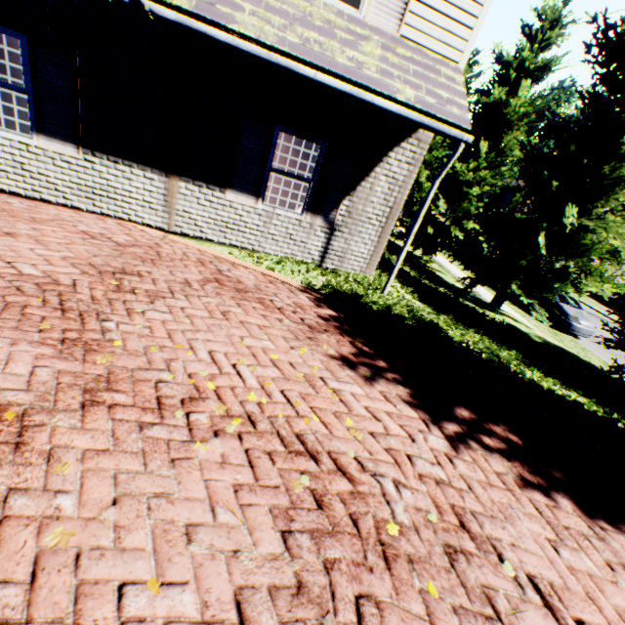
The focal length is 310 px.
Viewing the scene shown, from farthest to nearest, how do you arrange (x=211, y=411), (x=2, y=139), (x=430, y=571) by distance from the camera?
(x=2, y=139), (x=211, y=411), (x=430, y=571)

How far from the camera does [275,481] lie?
8.16 feet

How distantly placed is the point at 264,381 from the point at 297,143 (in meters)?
8.66

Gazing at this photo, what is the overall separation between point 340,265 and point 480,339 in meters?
3.67

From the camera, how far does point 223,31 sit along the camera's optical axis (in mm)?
4270

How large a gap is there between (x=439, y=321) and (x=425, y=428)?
3912 millimetres

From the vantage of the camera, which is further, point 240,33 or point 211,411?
point 240,33

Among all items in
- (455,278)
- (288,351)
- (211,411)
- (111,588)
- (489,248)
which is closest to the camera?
(111,588)

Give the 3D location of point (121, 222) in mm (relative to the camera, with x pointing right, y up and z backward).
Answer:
(-3928, 1859, -6430)

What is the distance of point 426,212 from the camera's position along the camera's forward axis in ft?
50.7

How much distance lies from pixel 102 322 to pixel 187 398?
5.15 ft

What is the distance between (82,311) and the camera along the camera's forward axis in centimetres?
371

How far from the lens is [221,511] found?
7.19 ft

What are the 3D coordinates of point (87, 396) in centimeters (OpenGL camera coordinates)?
(-195, -73, -271)

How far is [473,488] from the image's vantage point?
299 centimetres

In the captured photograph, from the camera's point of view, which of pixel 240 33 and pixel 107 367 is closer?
pixel 107 367

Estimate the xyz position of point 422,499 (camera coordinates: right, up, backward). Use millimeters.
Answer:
(956, -1627, -2719)

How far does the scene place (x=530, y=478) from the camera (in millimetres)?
3359

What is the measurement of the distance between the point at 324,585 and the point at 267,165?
642cm

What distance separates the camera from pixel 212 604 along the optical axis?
1758mm

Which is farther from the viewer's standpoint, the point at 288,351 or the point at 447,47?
the point at 447,47

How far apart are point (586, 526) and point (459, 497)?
138 centimetres

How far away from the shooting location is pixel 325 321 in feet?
16.6
